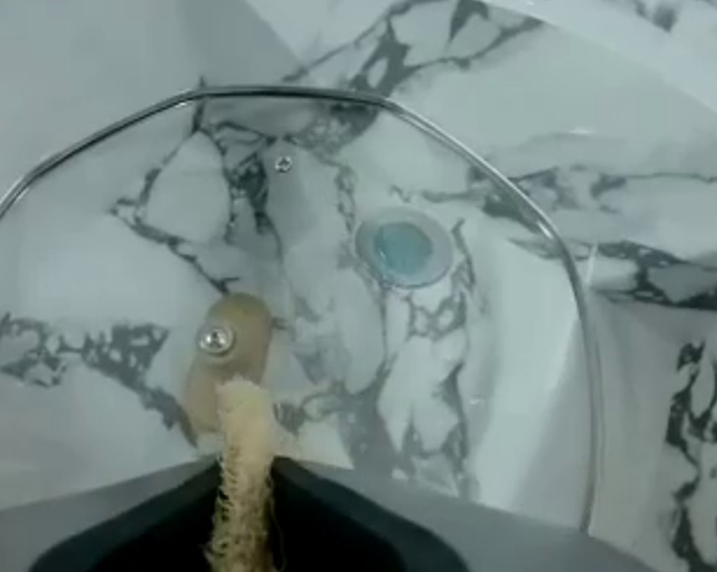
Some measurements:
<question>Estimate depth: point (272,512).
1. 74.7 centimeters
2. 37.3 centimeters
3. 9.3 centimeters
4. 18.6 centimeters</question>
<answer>3.</answer>
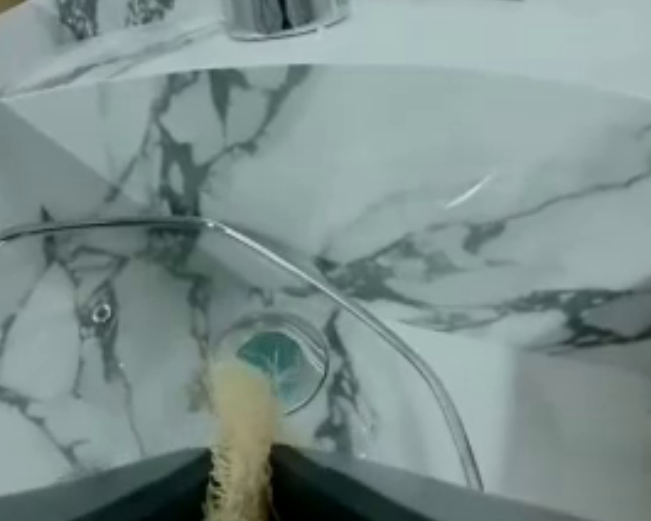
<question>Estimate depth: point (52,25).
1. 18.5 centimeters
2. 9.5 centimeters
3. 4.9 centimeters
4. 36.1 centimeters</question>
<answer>1.</answer>
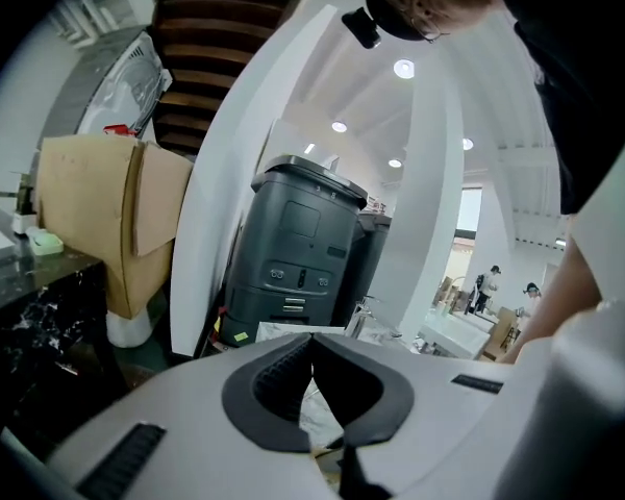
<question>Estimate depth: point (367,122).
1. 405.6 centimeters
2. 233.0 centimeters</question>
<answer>1.</answer>
